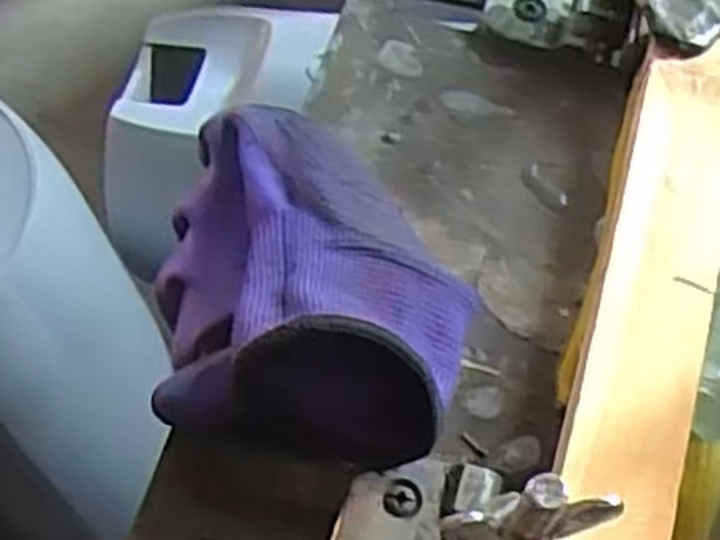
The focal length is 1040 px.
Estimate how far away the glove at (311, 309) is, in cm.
32.2
